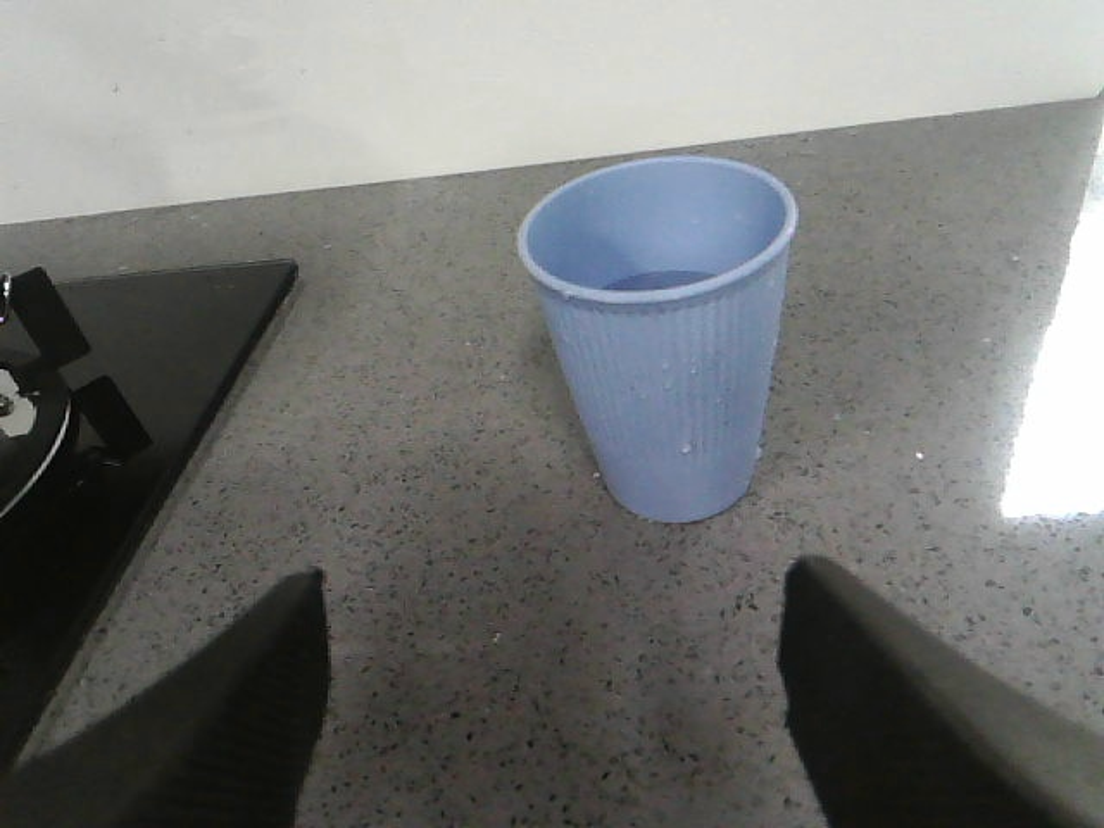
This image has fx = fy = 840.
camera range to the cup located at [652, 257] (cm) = 30.1
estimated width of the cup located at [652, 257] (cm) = 7.0
